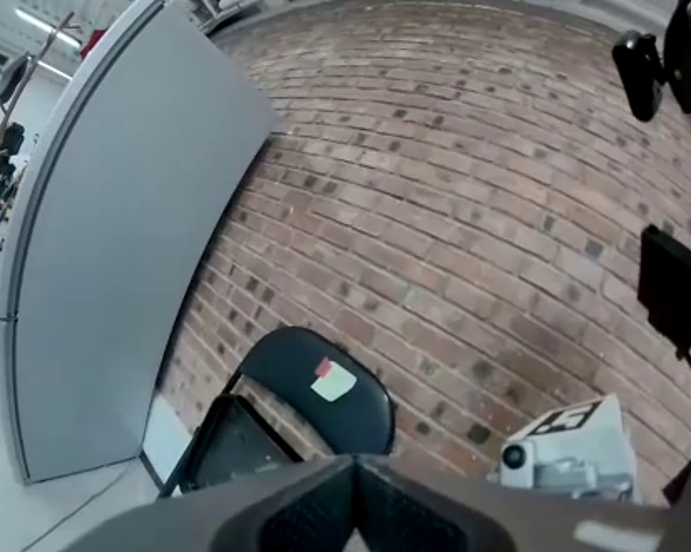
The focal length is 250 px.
(1) Say how far the spot at pixel (x=552, y=153) is from the chair at (x=305, y=390).
Solution: 81.7 centimetres
(2) The spot at pixel (x=111, y=295) — depth?
Solution: 56.3 centimetres
(3) Is the spot at pixel (x=330, y=305) less than 200 centimetres away from where the picture was taken? Write 1 for yes and 0 for no.
Solution: 1
(4) Where along the depth axis is the spot at pixel (x=387, y=226), counting from the camera?
Solution: 61.4 centimetres
(5) What is the depth value of the chair at (x=305, y=390)?
Solution: 52.2 centimetres
(6) how far is it the spot at pixel (x=544, y=407) to the spot at pixel (x=111, y=295)
Solution: 108.9 centimetres
(7) So how far away from us is the spot at pixel (x=544, y=407) in this picture?
Solution: 37.2 centimetres
(8) Work out how far the spot at pixel (x=422, y=332) is from the camera's viewpoint.
Solution: 51.4 centimetres
